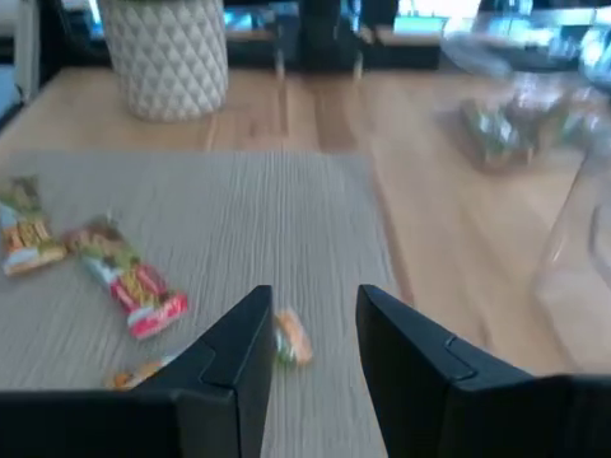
Query: Pick the nearer of pixel (116,166) and pixel (18,93).
Result: pixel (116,166)
Query: Pick the nearer of pixel (233,363) and pixel (264,216).
Result: pixel (233,363)
Query: What distance is pixel (93,192) from the camera at?
Result: 36.8 cm
Query: Is pixel (196,222) less than 52 cm out from the lens?
Result: yes
Query: Please tell me the depth of pixel (341,242) as seen from the camera.
Result: 33.9 cm
Query: How far apart are pixel (233,363) and pixel (18,93) in real space, point to point?
Result: 58.6 cm
Query: Give the 3D distance separating pixel (196,222) and pixel (116,166).
Result: 12.4 cm
